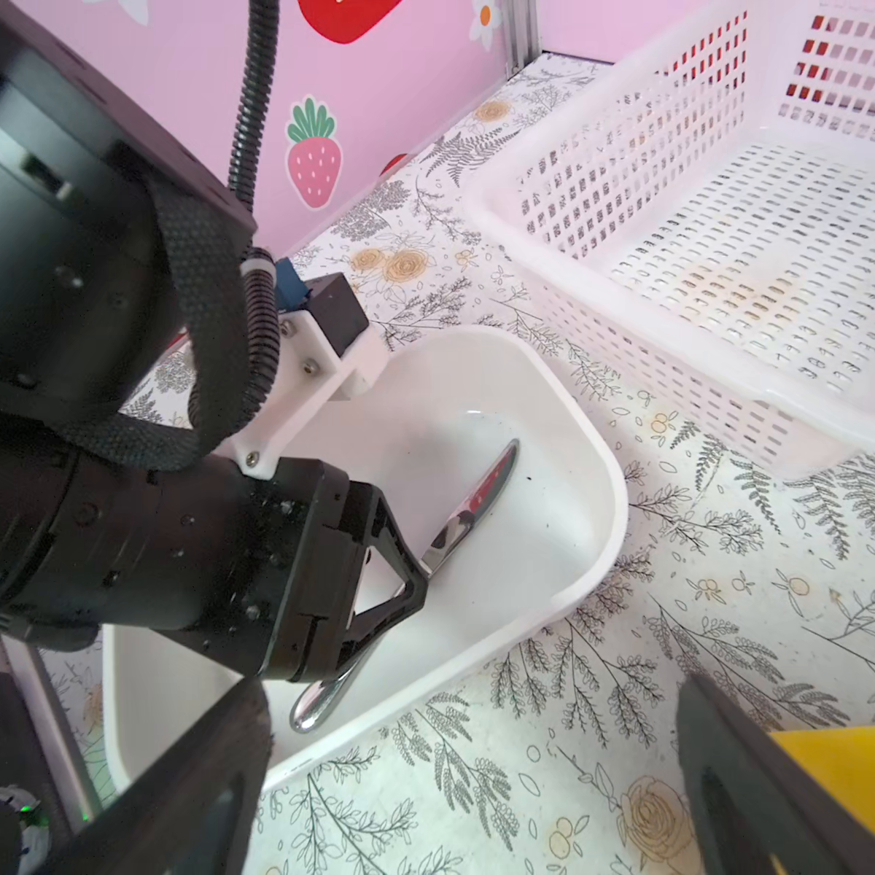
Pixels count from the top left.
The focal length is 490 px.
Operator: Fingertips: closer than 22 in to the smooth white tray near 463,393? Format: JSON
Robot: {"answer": true}
